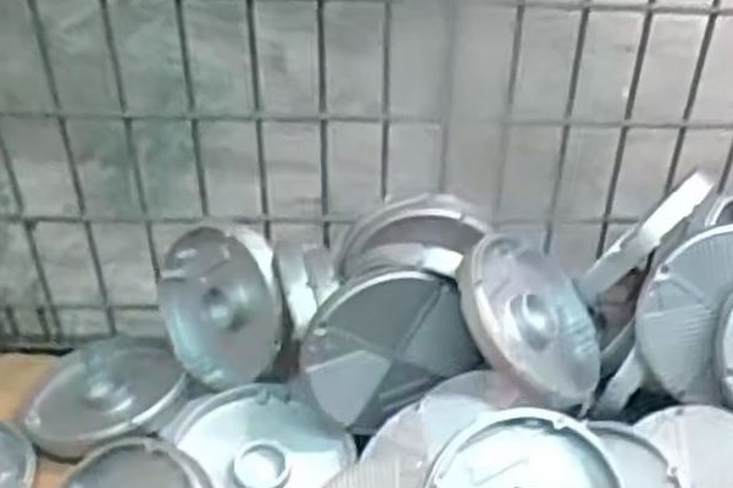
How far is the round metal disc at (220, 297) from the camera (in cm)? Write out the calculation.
Endpoints: (220, 223), (220, 390)
Actual span: about 13.8 cm
Span in pixels = 390 - 223 = 167 px
Focal length: about 910 px
Depth = focal length * actual span / span in pixels = 910 * 13.8 / 167 = 75.2 cm
